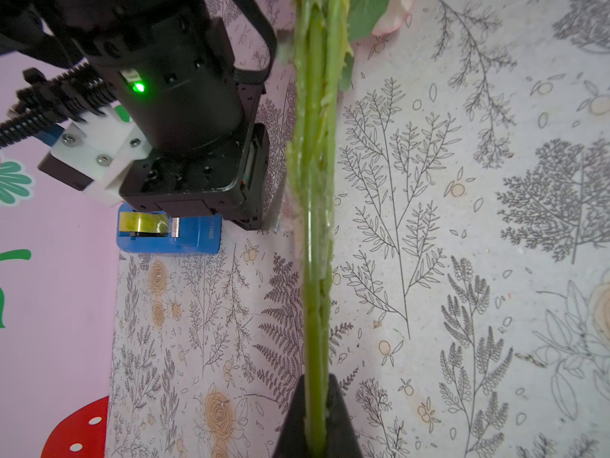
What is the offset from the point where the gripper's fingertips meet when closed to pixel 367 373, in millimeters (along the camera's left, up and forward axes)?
(-38, -41, 79)

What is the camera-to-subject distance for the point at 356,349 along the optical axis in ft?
0.586

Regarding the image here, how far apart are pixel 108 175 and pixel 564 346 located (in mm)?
263

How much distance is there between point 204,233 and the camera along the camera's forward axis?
25.7cm

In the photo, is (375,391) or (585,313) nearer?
(585,313)

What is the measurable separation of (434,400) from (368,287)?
75 millimetres

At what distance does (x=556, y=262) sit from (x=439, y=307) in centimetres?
6.2

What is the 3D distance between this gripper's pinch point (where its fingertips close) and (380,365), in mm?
94

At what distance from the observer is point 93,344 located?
1.222 feet

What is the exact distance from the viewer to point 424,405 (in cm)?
15.1

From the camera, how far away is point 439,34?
163 millimetres

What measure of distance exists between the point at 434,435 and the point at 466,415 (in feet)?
0.076

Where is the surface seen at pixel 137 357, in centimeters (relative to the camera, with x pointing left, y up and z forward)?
(21.8, -15.9, 34.6)

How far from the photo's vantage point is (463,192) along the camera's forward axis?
0.149 meters

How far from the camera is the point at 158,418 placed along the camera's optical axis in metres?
0.310

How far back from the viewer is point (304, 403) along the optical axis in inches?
2.87

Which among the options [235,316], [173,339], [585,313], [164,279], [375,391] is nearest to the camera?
[585,313]

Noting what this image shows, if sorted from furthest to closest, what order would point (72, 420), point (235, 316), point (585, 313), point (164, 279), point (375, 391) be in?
point (72, 420) > point (164, 279) > point (235, 316) > point (375, 391) > point (585, 313)

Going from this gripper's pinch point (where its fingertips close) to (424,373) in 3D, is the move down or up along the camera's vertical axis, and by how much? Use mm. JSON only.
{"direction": "down", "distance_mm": 31}

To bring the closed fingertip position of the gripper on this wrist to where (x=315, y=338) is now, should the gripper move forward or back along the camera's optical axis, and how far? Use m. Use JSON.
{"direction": "back", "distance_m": 0.031}

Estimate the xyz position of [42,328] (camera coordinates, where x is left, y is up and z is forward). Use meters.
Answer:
(0.324, -0.116, 0.334)

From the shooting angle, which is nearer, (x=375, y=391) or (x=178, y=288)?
(x=375, y=391)

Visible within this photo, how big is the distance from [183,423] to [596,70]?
42.2cm

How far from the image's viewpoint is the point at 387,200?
0.174 meters

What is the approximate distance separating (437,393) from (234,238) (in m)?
0.204

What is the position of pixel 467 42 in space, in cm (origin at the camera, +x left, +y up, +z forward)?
(-10.0, 10.7, 15.4)

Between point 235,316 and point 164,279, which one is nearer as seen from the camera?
point 235,316
